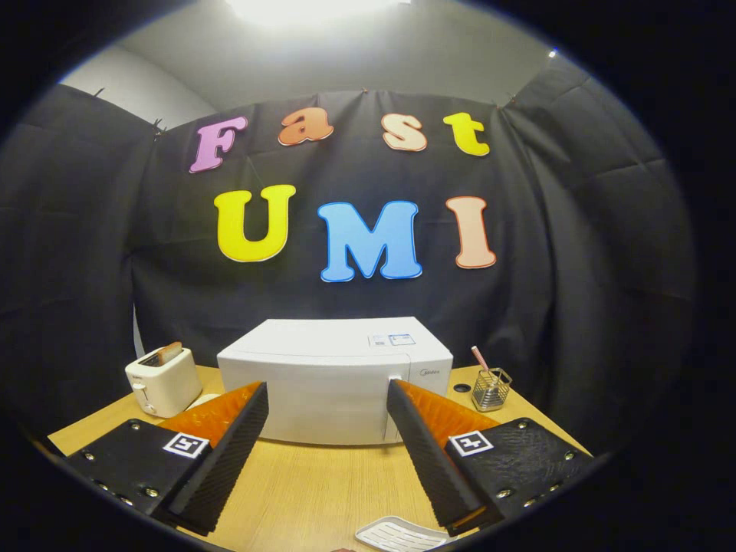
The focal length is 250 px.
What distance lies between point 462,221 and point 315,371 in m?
0.749

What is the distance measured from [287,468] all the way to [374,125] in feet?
4.068

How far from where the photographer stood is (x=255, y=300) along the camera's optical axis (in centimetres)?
78.5

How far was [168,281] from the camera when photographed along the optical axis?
0.756 m

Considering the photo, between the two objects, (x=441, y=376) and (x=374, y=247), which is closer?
(x=441, y=376)

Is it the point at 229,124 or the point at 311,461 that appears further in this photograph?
the point at 229,124

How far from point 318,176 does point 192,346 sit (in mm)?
880

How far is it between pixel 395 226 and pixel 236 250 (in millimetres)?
558

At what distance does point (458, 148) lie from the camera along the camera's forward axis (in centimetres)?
87.2

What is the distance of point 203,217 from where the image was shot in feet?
2.569

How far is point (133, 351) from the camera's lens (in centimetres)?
67.2

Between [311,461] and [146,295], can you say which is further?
[146,295]

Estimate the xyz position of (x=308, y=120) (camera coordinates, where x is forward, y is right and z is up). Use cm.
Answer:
(84.3, -21.7, 75.6)

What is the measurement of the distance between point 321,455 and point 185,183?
3.837 ft

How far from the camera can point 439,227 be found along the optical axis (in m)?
0.836

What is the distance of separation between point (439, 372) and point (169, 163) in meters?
1.344

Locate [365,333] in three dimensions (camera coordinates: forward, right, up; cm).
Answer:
(47.3, -0.3, -12.8)

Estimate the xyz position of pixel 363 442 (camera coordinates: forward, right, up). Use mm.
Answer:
(372, 5, -356)

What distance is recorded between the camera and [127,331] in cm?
66.3

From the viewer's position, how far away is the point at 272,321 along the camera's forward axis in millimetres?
583

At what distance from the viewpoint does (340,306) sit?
0.804 metres
